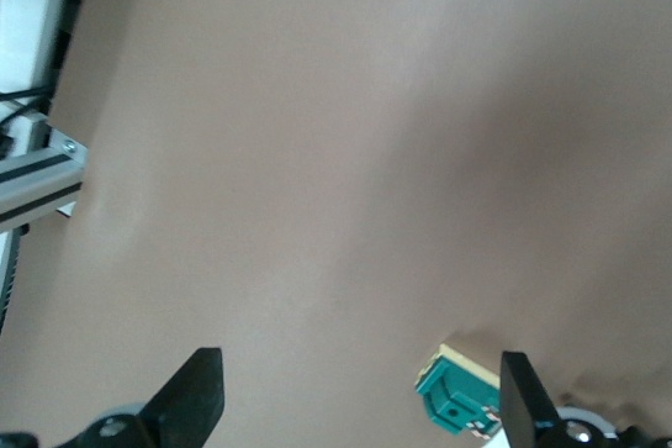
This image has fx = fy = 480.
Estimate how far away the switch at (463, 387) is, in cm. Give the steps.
True size ≈ 6.0 cm
Opposite edges: (445, 429), (475, 362)
Size in pixels = √((475 - 445)² + (429 - 362)²) = 73 px
Distance from the camera = focal length × true size / size in pixels = 480 × 6.0 / 73 = 39.5 cm
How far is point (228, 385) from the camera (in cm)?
48.6
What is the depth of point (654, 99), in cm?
33.1
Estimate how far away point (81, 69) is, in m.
0.398
